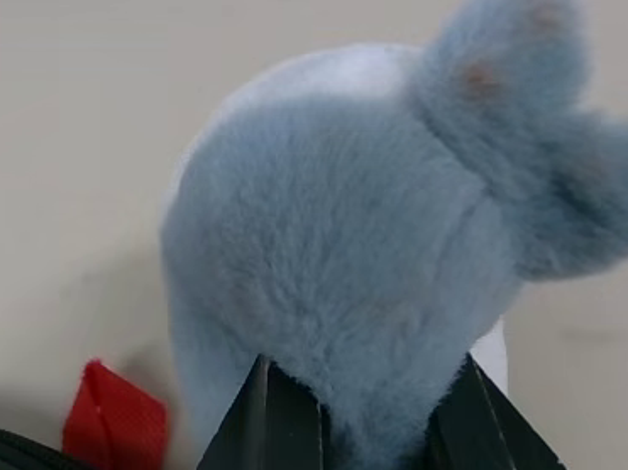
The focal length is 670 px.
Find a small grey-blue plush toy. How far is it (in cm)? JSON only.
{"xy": [395, 237], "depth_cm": 6.9}
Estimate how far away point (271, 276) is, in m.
0.073
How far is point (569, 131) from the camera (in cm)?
7.1
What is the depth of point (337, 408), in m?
0.069
